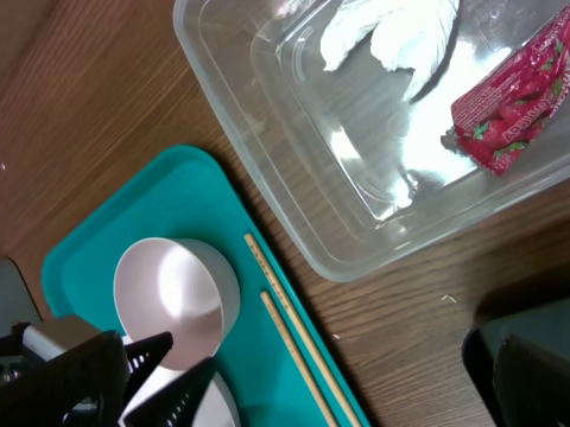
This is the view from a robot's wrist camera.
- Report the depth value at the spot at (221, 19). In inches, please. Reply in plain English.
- The camera sees the spot at (221, 19) at a depth of 9.8 inches.
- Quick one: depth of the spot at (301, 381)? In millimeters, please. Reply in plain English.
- The camera sees the spot at (301, 381) at a depth of 343 millimeters.
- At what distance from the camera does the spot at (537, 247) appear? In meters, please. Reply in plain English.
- The camera sees the spot at (537, 247) at a depth of 0.245 meters.
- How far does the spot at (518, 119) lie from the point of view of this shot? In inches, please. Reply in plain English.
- From the lens, the spot at (518, 119) is about 7.9 inches away.
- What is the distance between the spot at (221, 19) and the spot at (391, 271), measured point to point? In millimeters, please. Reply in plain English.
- The estimated distance from the spot at (391, 271) to the spot at (221, 19) is 213 millimeters.
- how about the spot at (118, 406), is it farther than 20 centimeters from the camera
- no
